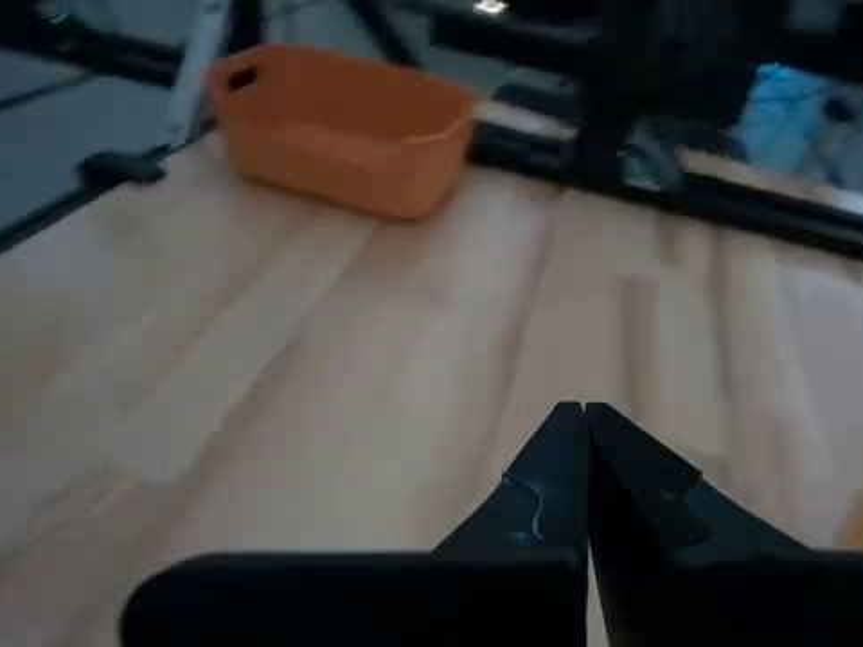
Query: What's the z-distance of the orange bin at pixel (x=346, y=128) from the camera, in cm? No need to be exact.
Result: 56
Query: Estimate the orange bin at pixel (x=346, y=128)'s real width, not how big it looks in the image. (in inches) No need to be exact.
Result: 8
